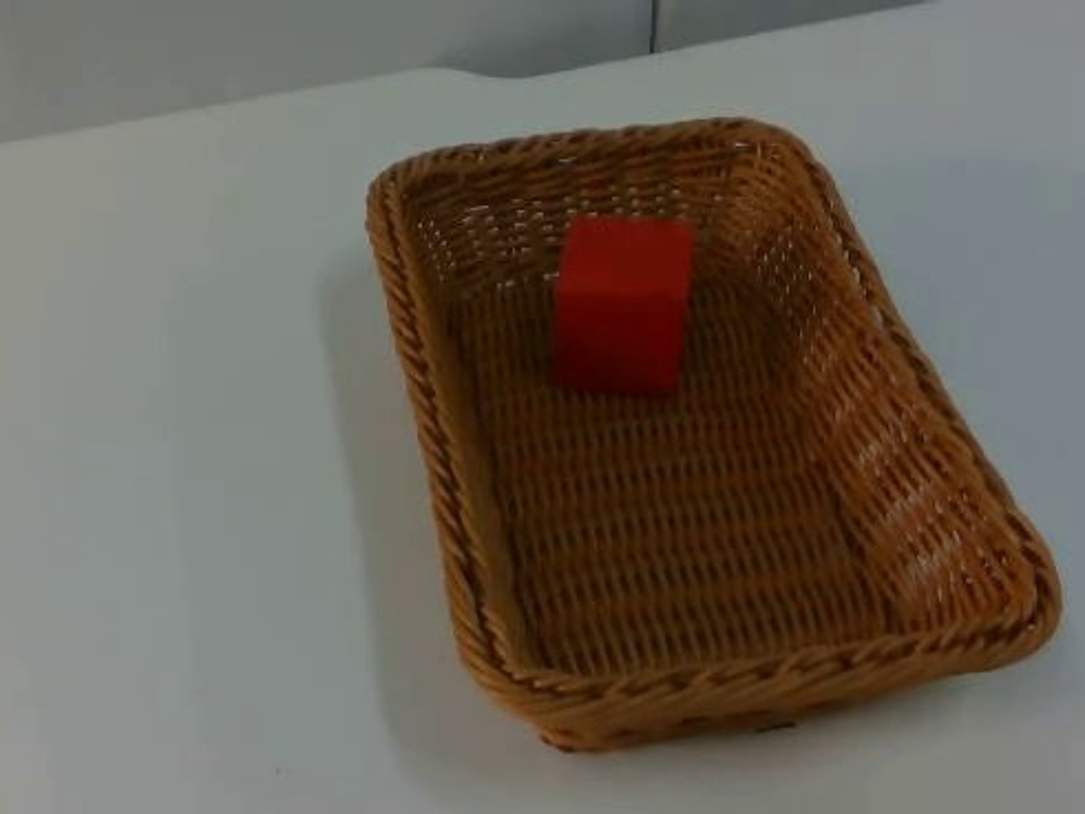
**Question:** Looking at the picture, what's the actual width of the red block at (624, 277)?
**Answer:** I'd estimate 50 millimetres.

